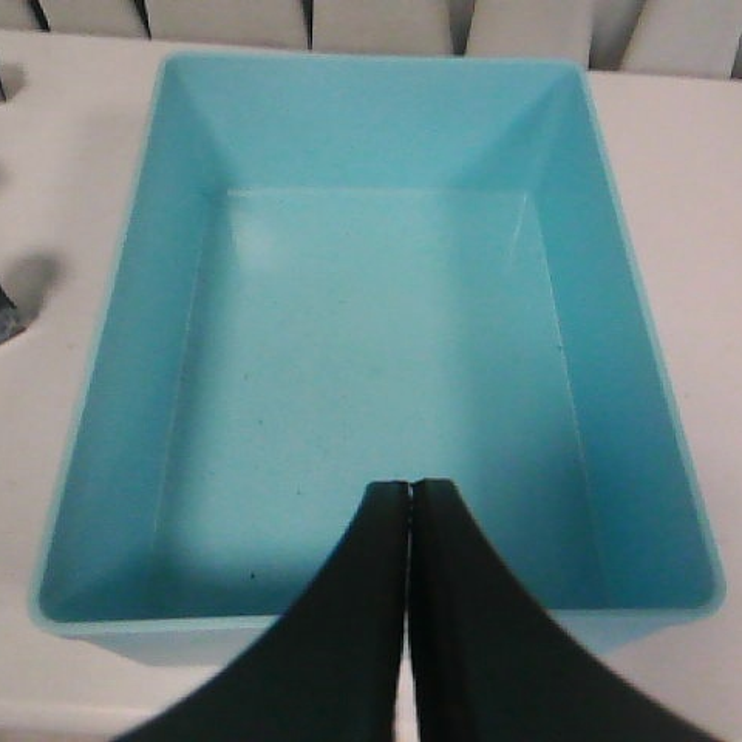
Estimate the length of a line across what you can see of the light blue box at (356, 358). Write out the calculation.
True size ≈ 23.2 cm
Endpoints: (95, 358), (659, 358)
Apparent size = 659 − 95 = 564 px
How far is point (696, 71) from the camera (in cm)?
59.4
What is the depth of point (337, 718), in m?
0.058
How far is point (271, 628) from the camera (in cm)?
7.4
